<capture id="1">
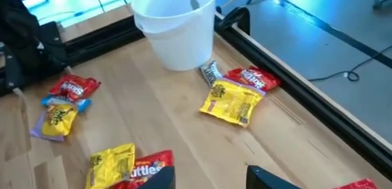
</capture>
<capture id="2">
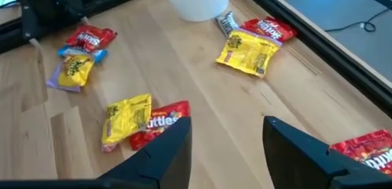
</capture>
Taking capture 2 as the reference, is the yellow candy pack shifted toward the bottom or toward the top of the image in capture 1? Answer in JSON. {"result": "toward the bottom"}
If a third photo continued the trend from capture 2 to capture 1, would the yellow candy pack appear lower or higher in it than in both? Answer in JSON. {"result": "lower"}
